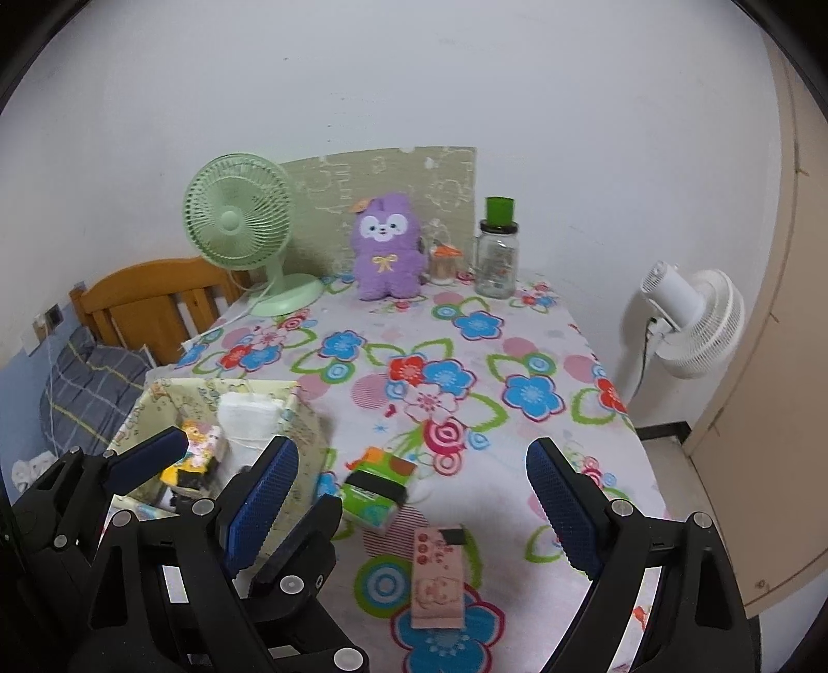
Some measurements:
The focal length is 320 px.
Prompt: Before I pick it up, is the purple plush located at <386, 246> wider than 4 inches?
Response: yes

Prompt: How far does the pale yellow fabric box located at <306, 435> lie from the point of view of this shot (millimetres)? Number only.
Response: 268

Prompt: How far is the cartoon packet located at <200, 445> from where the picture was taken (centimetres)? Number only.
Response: 25.1

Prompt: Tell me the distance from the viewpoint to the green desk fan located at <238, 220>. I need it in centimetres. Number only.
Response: 43.3

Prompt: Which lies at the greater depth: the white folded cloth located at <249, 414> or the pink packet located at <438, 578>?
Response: white folded cloth

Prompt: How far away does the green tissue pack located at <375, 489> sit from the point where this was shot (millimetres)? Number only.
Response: 260

